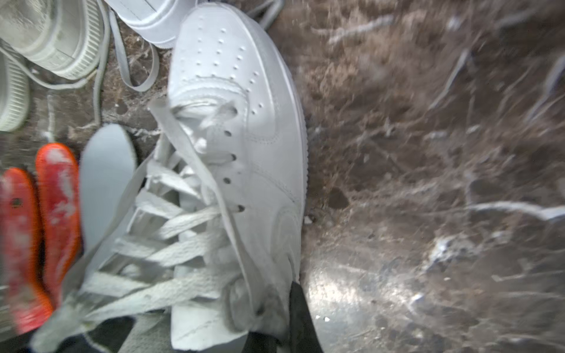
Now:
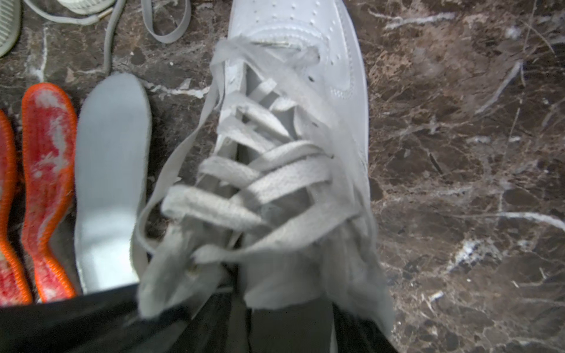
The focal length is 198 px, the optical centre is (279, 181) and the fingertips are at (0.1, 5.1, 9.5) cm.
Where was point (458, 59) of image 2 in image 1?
[403, 58]
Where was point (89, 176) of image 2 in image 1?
[92, 218]
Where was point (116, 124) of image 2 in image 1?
[109, 169]
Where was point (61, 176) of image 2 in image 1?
[71, 220]
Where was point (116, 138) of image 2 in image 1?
[110, 182]
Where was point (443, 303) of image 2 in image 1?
[424, 304]
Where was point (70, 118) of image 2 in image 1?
[74, 169]
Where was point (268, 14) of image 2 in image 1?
[193, 74]
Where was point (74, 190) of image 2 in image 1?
[81, 232]
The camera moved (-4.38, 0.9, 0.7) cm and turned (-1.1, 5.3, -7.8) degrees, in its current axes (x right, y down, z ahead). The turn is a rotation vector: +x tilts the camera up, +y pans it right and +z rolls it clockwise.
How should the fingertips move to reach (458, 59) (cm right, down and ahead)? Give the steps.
Match in image 1: (403, 58)
Lens distortion: small
Corrected for the turn = (403, 58) rotated by (1.1, -5.3, 7.8) degrees = (395, 76)
Shift in x = 395 - 458 = -63 px
Pixels from centre = 395 - 279 = 116 px
Depth = (focal length * move right - pixels from centre * move ahead) / shift = (198 * (-4.38) - 116 * 0.7) / (-63) = (-867.24 - 81.2) / (-63) = -948.44 / (-63) = 15.1 cm
Right of the camera: about 13.7 cm
Down from the camera: about -8.8 cm
From the fingertips = (right, down, depth) - fingertips = (13.7, -8.8, 15.1) - (0.1, 5.1, 9.5) = (13.6, -13.9, 5.6) cm
Would the fingertips close on that exact spot? no
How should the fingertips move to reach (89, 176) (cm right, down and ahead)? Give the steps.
Match in image 1: (92, 218)
Lens distortion: small
Corrected for the turn = (92, 218) rotated by (1.1, -5.3, 7.8) degrees = (51, 188)
Shift in x = 51 - 89 = -38 px
Pixels from centre = 51 - 279 = -228 px
Depth = (focal length * move right - pixels from centre * move ahead) / shift = (198 * (-4.38) - (-228) * 0.7) / (-38) = (-867.24 - (-159.6)) / (-38) = -707.64 / (-38) = 18.6 cm
Right of the camera = (x - centre x) * depth / focal length = (89 - 279) * 18.6 / 198 = -17.8 cm
Down from the camera = (y - centre y) * depth / focal length = (176 - 181) * 18.6 / 198 = -0.5 cm
From the fingertips = (right, down, depth) - fingertips = (-17.8, -0.5, 18.6) - (0.1, 5.1, 9.5) = (-17.9, -5.6, 9.1) cm
Would the fingertips close on that exact spot? no
